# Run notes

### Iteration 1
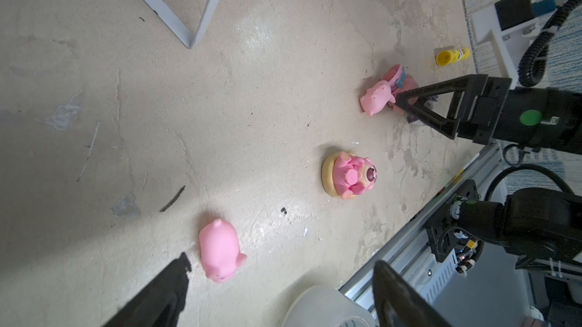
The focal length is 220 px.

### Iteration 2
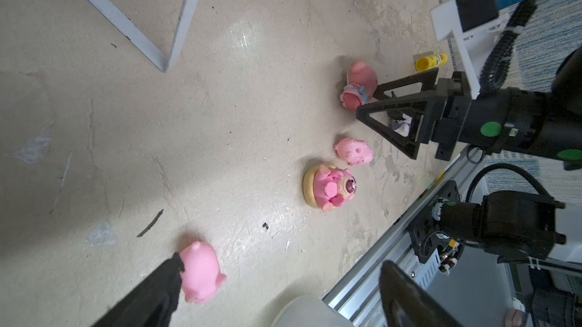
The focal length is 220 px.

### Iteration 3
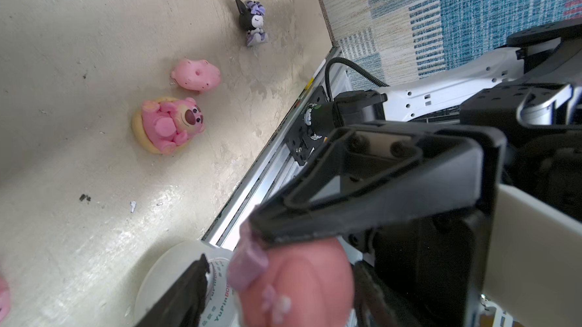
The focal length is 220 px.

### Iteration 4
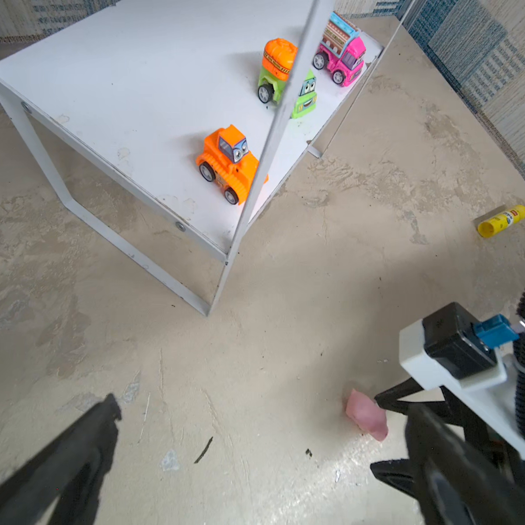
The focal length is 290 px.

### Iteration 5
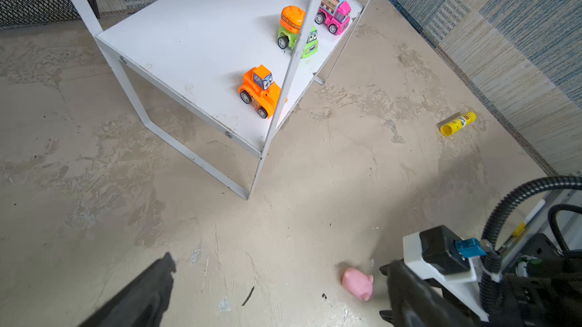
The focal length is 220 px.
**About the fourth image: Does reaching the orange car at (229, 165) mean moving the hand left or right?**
left

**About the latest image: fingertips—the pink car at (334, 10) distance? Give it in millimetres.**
approximately 286 mm

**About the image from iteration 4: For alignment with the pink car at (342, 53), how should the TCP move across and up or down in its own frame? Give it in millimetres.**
74 mm to the right and 119 mm up

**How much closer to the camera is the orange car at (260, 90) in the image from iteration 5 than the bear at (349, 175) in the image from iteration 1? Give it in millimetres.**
33 mm

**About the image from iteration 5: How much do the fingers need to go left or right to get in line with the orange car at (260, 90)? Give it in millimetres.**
16 mm to the left

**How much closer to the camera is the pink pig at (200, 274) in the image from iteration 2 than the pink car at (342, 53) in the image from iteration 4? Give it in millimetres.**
82 mm

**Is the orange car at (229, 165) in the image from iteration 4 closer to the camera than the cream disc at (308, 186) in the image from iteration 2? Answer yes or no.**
yes

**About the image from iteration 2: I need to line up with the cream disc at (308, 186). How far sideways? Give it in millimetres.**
35 mm to the right

